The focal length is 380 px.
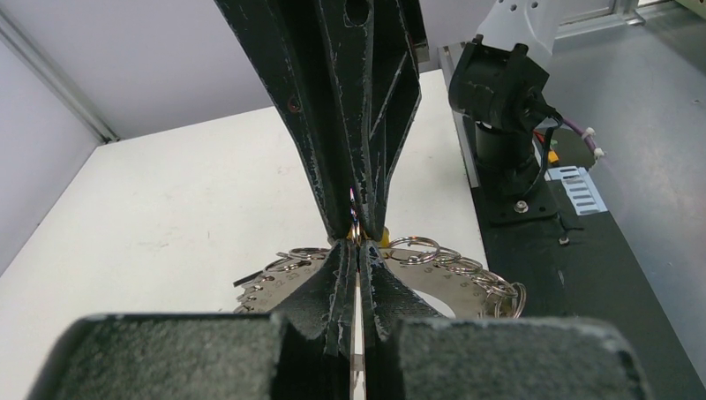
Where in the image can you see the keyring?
(461, 270)

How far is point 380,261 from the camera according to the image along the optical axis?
11.6 centimetres

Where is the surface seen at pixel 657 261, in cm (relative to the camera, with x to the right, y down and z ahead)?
(27.3, 5.5, 33.2)

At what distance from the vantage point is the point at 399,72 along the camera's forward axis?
0.160 m

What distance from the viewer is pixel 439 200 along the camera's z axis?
0.447 m

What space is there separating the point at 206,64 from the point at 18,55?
309 millimetres

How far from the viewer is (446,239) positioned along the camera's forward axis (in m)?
0.407

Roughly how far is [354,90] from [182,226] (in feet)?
1.574

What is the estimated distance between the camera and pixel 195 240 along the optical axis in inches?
20.20

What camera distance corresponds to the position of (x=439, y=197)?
450 mm

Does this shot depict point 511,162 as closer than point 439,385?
No

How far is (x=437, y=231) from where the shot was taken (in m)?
0.418

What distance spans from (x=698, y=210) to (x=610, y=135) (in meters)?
0.128

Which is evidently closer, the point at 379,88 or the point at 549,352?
the point at 549,352

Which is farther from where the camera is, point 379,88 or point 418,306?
point 379,88

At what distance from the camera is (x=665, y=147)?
41.0 cm

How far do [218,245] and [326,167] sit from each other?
1.306 feet

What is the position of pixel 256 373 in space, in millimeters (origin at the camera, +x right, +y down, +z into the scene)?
(-8, 14, 31)
